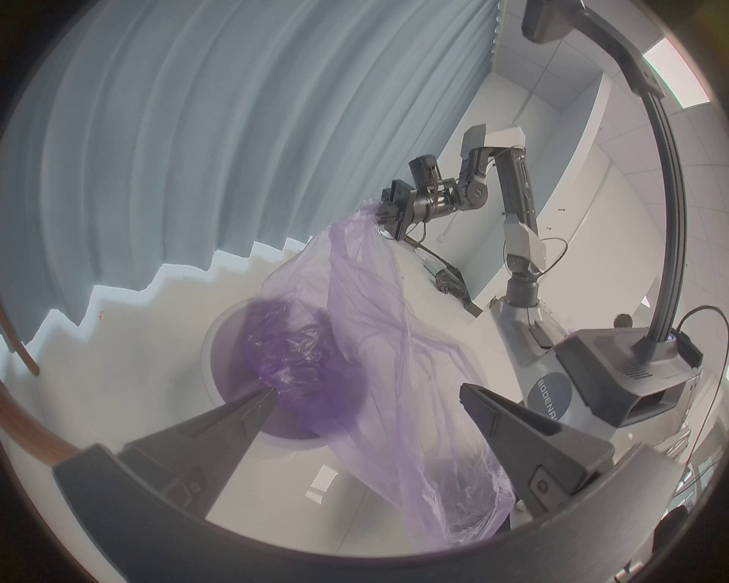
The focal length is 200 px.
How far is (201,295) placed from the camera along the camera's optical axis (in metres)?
0.471

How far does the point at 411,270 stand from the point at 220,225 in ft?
4.648

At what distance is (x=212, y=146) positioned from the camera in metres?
0.326

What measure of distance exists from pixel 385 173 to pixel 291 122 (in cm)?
93.5

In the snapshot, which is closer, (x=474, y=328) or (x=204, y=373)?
(x=204, y=373)

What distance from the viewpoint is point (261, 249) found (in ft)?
2.586

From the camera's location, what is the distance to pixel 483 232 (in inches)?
84.29

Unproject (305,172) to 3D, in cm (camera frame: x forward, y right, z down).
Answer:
(67.7, -22.8, -45.8)

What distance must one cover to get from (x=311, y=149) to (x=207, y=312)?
25.63 inches

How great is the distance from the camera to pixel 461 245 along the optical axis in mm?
2323

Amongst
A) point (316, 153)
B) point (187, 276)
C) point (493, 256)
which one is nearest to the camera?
point (187, 276)

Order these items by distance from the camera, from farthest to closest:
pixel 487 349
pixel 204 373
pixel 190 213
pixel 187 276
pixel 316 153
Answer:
pixel 487 349
pixel 316 153
pixel 187 276
pixel 190 213
pixel 204 373

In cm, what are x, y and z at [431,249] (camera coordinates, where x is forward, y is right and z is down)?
(251.4, 88.7, -55.8)

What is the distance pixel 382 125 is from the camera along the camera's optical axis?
2.746 feet

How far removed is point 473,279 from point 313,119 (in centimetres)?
184.2

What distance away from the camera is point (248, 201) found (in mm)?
553

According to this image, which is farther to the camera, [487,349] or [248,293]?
[487,349]

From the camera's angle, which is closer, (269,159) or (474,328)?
(269,159)

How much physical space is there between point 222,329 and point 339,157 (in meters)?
0.867

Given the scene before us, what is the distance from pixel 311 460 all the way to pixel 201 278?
0.590m

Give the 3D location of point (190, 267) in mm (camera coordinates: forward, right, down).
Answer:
(501, -557, -75)

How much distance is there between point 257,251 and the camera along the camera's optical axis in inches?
30.51

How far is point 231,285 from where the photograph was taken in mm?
563
